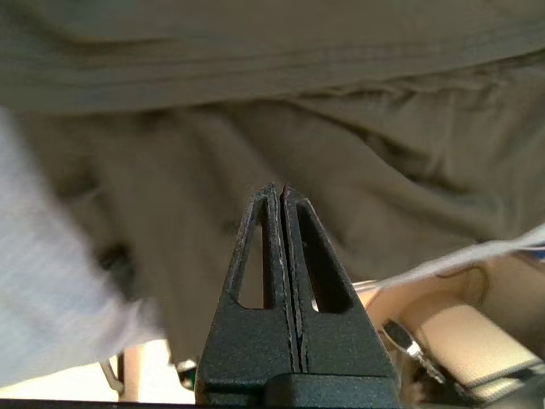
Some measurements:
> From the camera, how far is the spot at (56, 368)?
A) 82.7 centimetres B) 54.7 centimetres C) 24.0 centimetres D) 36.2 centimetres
C
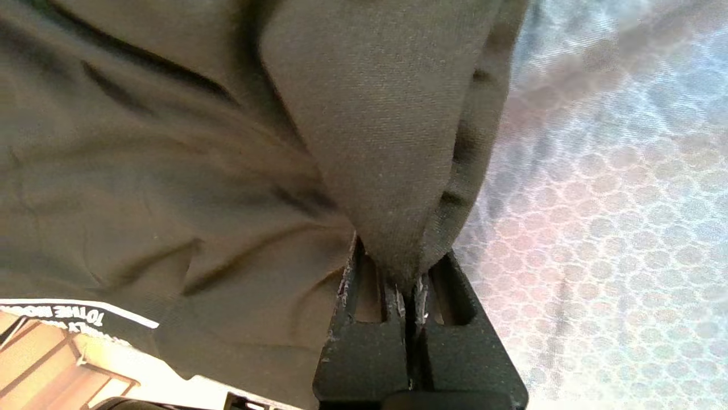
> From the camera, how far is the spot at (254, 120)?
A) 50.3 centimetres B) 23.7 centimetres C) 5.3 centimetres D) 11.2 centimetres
D
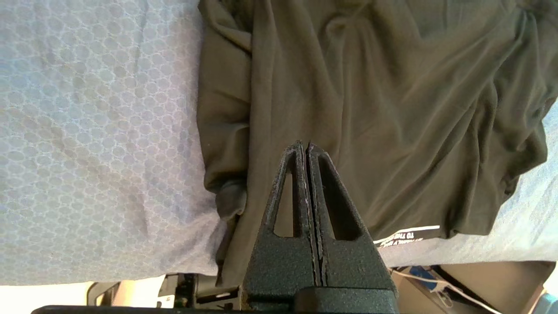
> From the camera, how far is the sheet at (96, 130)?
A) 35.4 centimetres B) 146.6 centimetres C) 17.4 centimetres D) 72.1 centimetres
C
